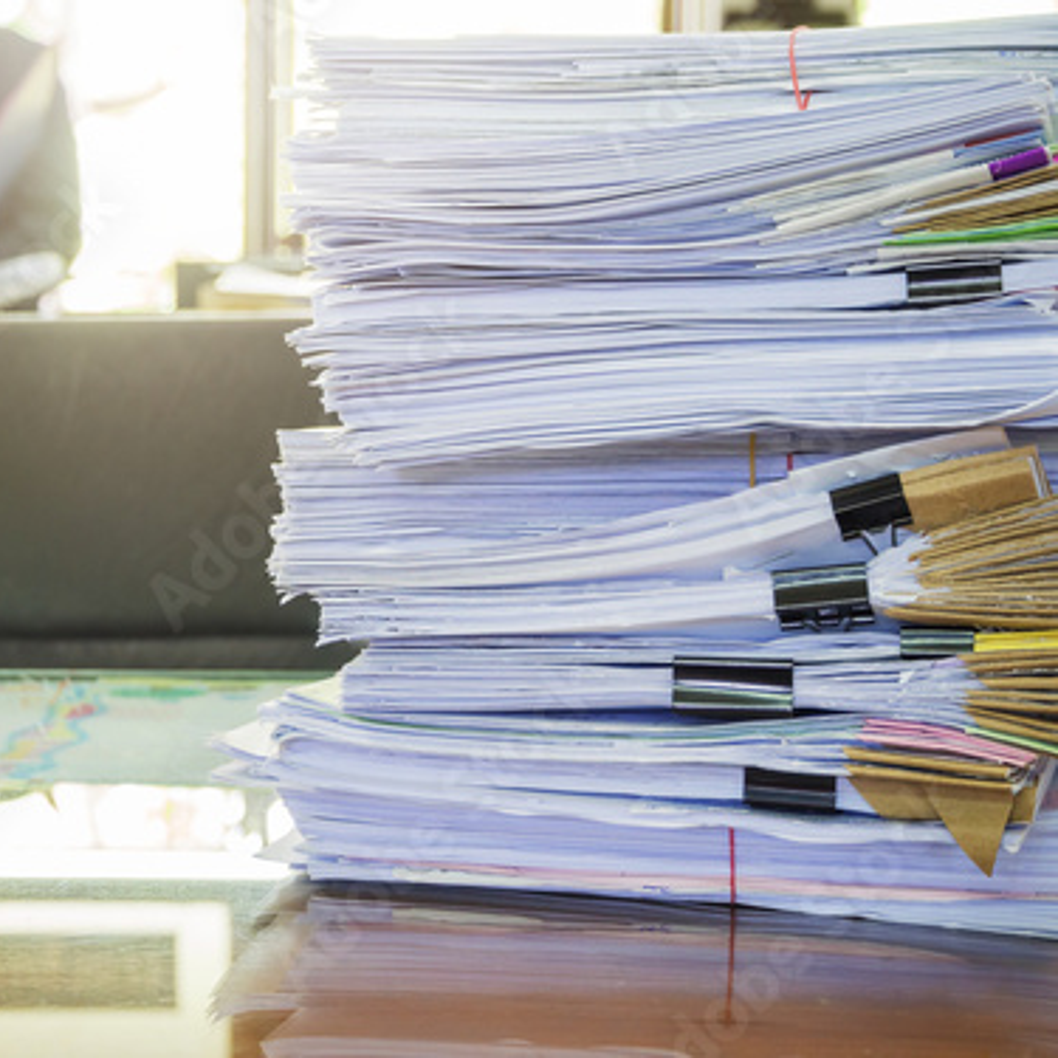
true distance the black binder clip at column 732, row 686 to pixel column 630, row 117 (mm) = 208
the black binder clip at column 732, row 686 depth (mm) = 898
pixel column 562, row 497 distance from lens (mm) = 917
